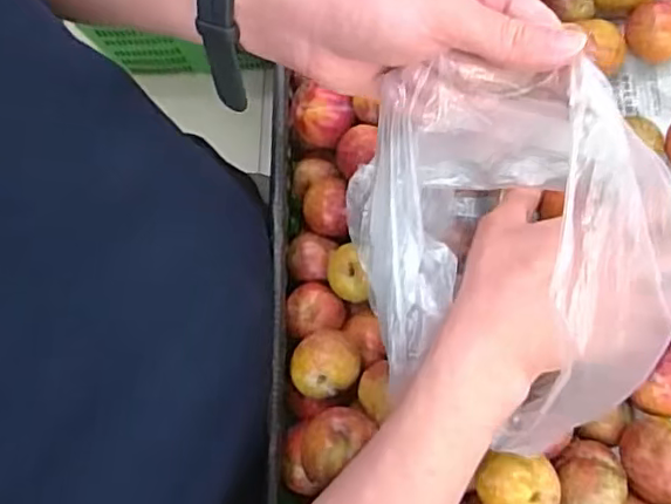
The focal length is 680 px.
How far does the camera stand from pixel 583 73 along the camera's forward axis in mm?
278

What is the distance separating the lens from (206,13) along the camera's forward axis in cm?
32.6

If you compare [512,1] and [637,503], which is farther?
[637,503]

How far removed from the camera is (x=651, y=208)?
0.35m

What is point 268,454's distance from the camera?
424mm

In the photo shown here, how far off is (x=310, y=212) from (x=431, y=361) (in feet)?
0.57

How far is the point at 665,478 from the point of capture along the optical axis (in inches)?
16.08

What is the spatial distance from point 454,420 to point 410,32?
188 millimetres

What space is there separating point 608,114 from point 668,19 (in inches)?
9.02

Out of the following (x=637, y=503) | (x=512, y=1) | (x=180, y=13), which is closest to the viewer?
(x=512, y=1)

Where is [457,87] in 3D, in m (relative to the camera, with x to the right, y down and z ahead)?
(0.056, -0.075, 0.303)

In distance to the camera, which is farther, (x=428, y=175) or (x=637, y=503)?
(x=637, y=503)

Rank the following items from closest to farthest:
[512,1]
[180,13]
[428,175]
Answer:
[512,1]
[180,13]
[428,175]

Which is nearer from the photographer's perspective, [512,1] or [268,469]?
[512,1]

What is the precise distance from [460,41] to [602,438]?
28.7cm

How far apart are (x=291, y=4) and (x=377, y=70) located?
5.0 centimetres

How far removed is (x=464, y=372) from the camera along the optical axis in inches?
13.62

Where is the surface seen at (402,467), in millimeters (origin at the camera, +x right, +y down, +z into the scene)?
(33, 104, 339)

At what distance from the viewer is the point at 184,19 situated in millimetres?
358

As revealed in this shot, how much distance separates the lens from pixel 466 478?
13.52 inches

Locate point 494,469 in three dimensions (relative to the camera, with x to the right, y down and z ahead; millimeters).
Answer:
(93, 124, 399)

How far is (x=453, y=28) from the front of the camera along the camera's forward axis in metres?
0.28

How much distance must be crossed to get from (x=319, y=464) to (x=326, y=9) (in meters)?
0.25
